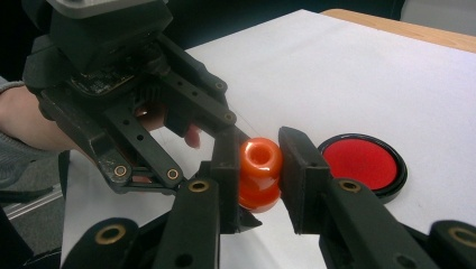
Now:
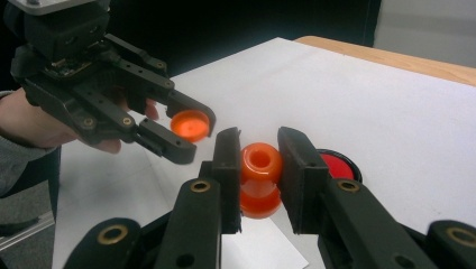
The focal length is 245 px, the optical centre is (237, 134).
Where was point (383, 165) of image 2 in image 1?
[429, 156]
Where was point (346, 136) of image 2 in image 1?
[383, 120]
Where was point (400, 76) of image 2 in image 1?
[446, 55]
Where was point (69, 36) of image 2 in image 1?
moved
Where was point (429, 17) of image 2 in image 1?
out of view
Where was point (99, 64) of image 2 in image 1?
moved
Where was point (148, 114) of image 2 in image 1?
moved
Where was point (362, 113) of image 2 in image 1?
[401, 96]
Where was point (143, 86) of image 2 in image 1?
moved
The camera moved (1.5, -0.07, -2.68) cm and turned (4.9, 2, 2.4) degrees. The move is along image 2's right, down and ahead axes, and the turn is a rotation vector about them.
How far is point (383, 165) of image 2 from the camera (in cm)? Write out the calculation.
Same point in image 1: (429, 156)
Lens distortion: small
With the camera's turn undone = (429, 156) rotated by (-4.9, -2, -2.4) degrees = (419, 169)
Shift in x = 419 − 383 = 36 px
Pixels from centre = 419 − 237 = 182 px
Depth = (focal length × move right − pixels from centre × move ahead) / shift = (245 × 1.5 − 182 × (-2.68)) / 36 = (367.5 − (-487.76)) / 36 = 855.26 / 36 = 23.8 cm
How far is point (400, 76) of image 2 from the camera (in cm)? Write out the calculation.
Same point in image 1: (446, 55)
Lens distortion: small
With the camera's turn undone = (446, 55) rotated by (-4.9, -2, -2.4) degrees = (424, 71)
Shift in x = 424 − 400 = 24 px
Pixels from centre = 424 − 237 = 187 px
Depth = (focal length × move right − pixels from centre × move ahead) / shift = (245 × 1.5 − 187 × (-2.68)) / 24 = (367.5 − (-501.16)) / 24 = 868.66 / 24 = 36.2 cm
